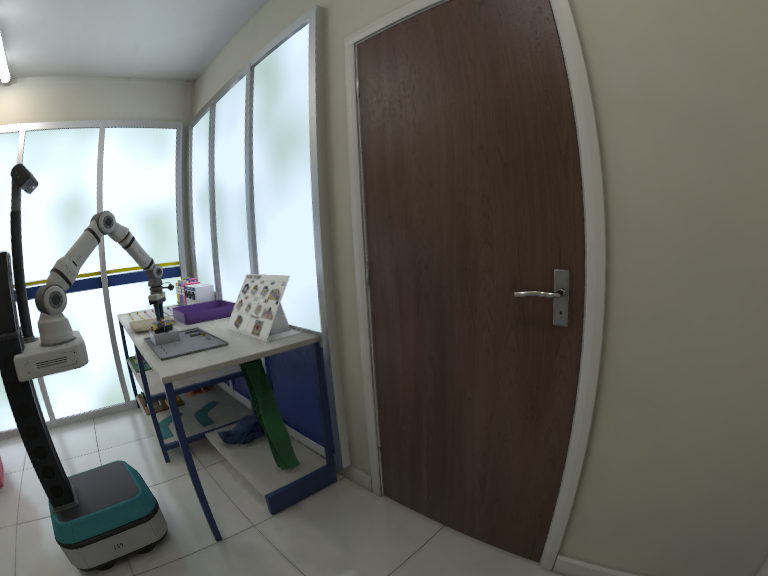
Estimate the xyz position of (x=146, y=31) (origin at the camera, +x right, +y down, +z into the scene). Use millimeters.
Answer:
(-1595, -1722, 1601)

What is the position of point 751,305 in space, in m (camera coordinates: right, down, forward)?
(0.850, 0.040, 0.519)

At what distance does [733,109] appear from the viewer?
472mm

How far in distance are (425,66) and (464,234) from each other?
59.0cm

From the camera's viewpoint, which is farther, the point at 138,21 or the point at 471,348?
the point at 138,21

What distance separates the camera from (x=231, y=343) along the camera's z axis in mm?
1441

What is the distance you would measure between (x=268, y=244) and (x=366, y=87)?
0.956 m

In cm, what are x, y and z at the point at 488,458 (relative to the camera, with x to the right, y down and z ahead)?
(35.4, 57.7, 108.9)

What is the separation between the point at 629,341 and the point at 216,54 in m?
3.086

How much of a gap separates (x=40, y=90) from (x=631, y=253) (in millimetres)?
3658

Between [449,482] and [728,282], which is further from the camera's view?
[449,482]

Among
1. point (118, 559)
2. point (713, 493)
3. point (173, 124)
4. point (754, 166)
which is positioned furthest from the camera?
point (173, 124)

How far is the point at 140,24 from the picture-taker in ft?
4.926

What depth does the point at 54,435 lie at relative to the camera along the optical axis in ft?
5.578

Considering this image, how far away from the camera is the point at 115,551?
0.854 metres

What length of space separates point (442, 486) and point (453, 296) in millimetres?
760

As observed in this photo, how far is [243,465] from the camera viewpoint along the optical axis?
62.08 inches

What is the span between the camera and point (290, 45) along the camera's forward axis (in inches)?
58.88

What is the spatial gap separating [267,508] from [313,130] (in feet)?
5.605

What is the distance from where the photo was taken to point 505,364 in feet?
3.331

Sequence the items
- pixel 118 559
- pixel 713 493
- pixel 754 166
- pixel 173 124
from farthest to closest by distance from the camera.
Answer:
pixel 173 124 → pixel 118 559 → pixel 713 493 → pixel 754 166

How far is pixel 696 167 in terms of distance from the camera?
57.7cm

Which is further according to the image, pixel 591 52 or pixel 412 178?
pixel 412 178
